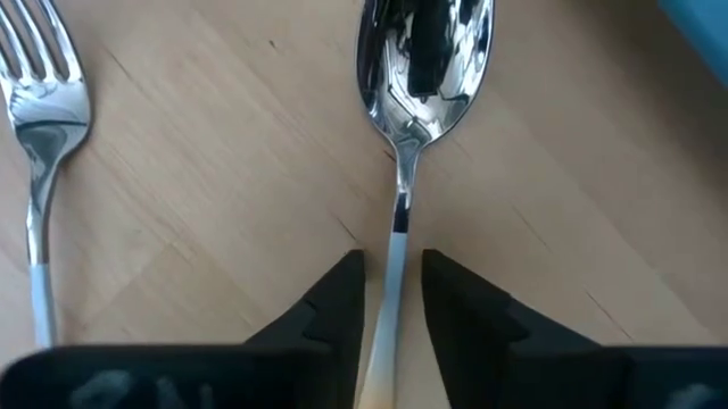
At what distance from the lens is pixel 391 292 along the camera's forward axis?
98 mm

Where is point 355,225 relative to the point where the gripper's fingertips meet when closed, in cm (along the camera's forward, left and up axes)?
(-1.1, 1.2, 1.3)

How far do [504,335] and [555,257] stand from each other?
0.157 ft

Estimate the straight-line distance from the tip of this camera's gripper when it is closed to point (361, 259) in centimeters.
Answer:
1.9

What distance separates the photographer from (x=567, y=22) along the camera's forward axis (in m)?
0.093

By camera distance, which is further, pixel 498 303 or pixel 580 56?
pixel 580 56

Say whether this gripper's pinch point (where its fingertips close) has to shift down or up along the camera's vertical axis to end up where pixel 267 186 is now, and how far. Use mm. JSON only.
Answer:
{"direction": "up", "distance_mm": 23}

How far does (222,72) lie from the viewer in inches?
3.83

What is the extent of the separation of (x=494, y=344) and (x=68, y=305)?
114 mm

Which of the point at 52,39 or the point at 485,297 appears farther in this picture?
the point at 52,39

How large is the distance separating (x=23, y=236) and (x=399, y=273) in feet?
0.350

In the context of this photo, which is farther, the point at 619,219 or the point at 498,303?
the point at 619,219

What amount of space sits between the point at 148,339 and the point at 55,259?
0.114 ft

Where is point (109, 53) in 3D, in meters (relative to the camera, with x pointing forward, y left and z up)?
(0.098, 0.068, 0.040)

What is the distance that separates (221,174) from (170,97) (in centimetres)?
2.5

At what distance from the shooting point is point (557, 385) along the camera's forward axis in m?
0.045

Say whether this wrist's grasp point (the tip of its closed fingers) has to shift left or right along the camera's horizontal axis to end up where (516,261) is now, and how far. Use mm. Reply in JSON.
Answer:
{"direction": "right", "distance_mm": 31}

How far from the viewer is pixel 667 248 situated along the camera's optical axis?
3.76 inches

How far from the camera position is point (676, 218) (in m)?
0.095

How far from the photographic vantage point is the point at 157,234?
101mm

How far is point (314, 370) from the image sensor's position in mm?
39

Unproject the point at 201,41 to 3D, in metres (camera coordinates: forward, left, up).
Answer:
(0.097, 0.043, 0.043)

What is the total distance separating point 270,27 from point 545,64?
7.2cm

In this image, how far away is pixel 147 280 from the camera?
102 millimetres

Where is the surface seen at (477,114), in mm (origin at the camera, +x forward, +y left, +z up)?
(95, -30, 23)
